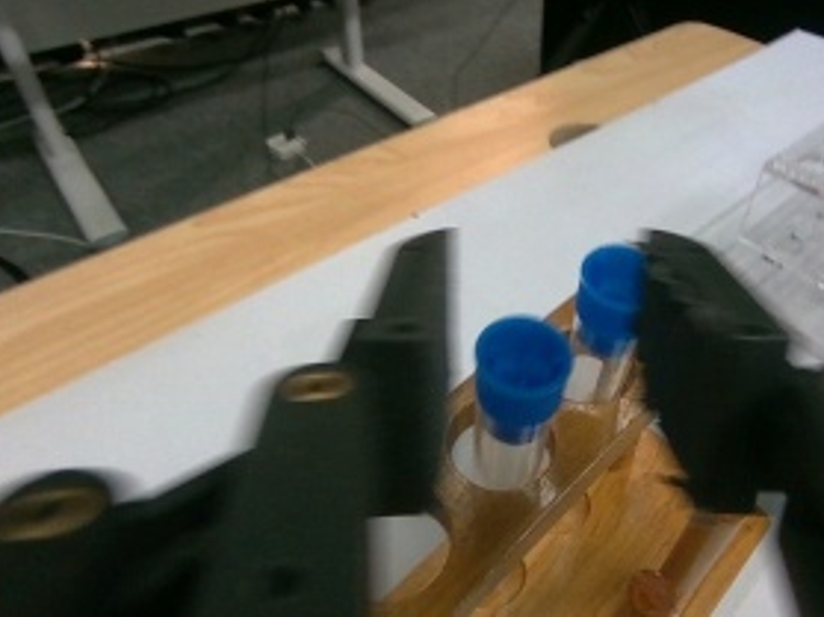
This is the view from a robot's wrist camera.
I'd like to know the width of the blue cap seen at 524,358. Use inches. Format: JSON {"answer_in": 0.5}
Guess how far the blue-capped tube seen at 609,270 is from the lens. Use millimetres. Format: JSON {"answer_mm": 107}
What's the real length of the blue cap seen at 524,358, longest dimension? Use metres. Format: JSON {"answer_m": 0.018}
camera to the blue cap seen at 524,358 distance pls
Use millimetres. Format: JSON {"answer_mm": 92}
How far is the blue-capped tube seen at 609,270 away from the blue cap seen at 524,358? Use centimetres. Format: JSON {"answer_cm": 2.5}
